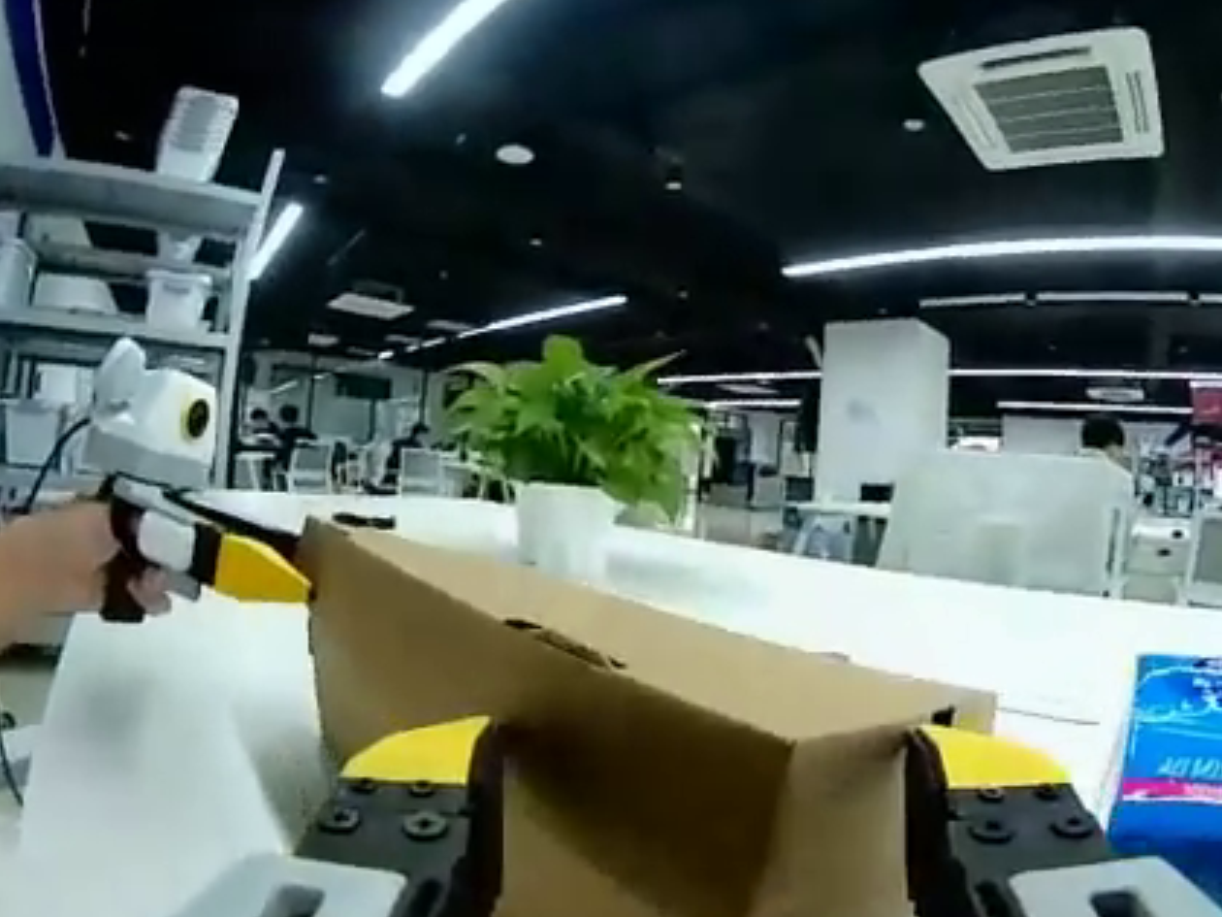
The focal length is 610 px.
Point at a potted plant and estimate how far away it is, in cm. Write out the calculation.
Pixel: (580, 432)
Endpoints: (514, 479), (667, 395)
Size in pixels = sqrt((667 - 514)^2 + (479 - 395)^2) = 175 px
Real size ≈ 24.5 cm
Distance = focal length * real size / size in pixels = 610 * 24.5 / 175 = 85.4 cm
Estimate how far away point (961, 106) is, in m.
2.047
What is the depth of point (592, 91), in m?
2.553
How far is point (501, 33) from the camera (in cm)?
211.4
